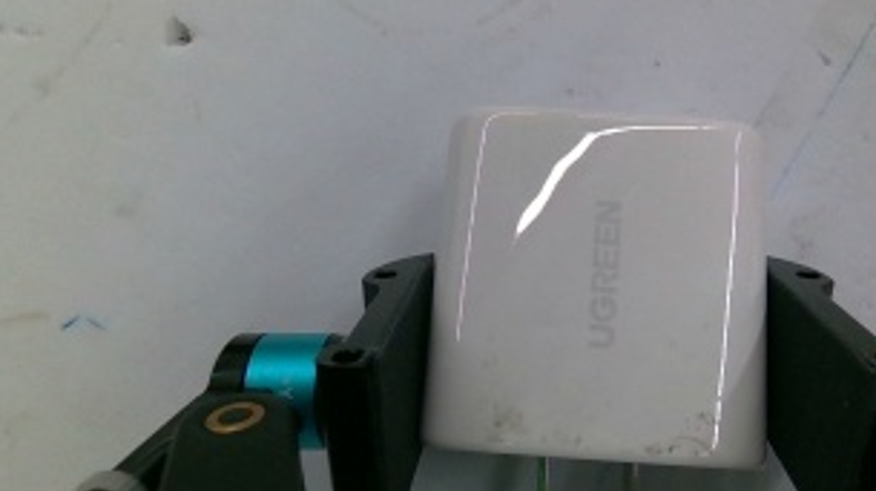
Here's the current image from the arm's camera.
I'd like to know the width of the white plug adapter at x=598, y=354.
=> 1.7 inches
